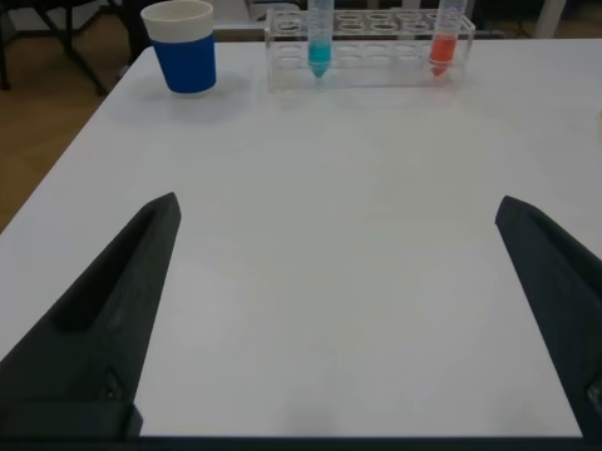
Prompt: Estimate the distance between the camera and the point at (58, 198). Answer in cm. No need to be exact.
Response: About 35 cm.

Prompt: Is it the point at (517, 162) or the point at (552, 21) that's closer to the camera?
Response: Should be the point at (517, 162).

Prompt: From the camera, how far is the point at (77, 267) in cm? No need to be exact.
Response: Around 30 cm.

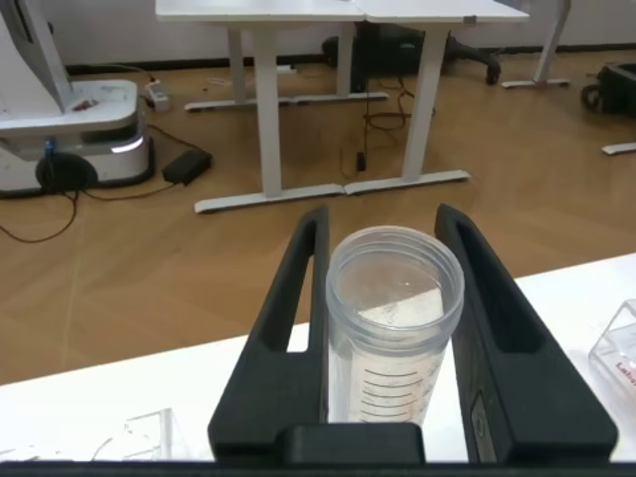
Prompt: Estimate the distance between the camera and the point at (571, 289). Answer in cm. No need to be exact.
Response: About 41 cm.

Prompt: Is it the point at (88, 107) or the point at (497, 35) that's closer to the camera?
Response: Should be the point at (88, 107).

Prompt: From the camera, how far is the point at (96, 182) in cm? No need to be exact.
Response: Around 174 cm.

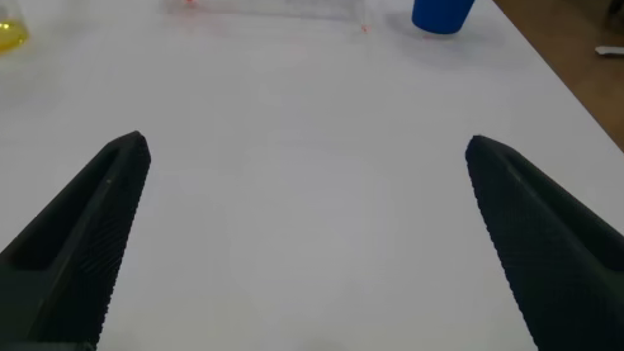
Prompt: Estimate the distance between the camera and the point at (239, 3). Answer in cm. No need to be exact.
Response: About 49 cm.

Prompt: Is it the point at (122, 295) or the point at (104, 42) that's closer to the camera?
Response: Should be the point at (122, 295).

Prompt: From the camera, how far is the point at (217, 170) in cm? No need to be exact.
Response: Around 31 cm.

